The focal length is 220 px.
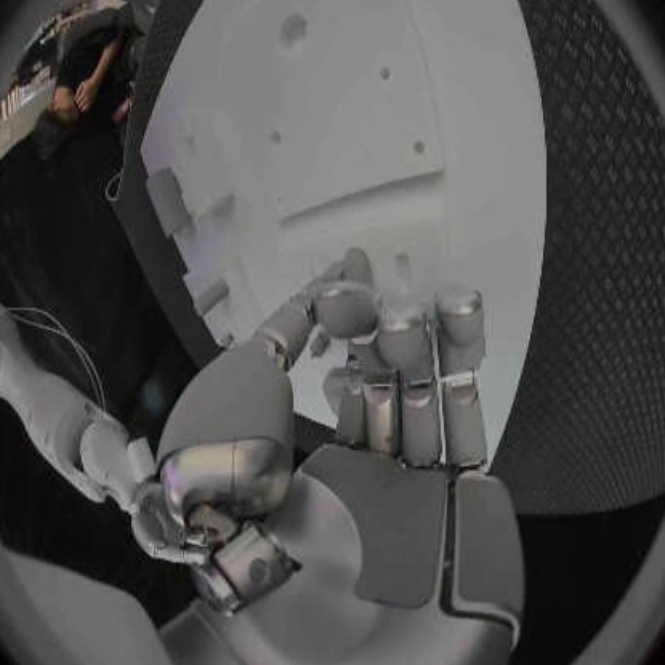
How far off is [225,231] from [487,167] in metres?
0.21

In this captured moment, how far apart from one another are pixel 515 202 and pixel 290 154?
12.7cm

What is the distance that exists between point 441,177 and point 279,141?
0.10 m

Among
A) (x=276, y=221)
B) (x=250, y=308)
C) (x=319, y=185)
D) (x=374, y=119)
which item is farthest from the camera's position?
(x=250, y=308)

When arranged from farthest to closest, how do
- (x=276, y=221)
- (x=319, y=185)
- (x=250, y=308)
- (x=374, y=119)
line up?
(x=250, y=308) → (x=276, y=221) → (x=319, y=185) → (x=374, y=119)

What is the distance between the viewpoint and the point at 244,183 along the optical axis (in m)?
0.15

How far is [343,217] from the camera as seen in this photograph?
5.03 inches

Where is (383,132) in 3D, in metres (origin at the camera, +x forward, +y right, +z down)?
(0.087, 0.025, -0.078)

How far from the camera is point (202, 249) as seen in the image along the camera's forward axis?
221 millimetres

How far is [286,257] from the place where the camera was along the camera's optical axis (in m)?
0.16

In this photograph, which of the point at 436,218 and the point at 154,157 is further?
the point at 154,157

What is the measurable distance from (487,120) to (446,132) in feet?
0.07

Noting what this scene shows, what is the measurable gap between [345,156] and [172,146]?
0.20 metres

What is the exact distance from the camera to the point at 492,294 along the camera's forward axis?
106 mm

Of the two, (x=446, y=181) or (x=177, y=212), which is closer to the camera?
(x=446, y=181)

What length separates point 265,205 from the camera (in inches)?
5.86

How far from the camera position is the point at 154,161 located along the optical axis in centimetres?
18.5

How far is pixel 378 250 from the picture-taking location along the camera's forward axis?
0.12 meters

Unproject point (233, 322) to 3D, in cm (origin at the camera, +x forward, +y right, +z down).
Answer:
(24.5, -11.8, -0.9)

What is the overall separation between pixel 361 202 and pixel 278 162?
0.195 ft

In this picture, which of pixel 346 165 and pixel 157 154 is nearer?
pixel 346 165

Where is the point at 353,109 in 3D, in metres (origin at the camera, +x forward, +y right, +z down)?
(0.087, 0.011, -0.089)

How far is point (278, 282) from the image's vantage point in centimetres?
18.4
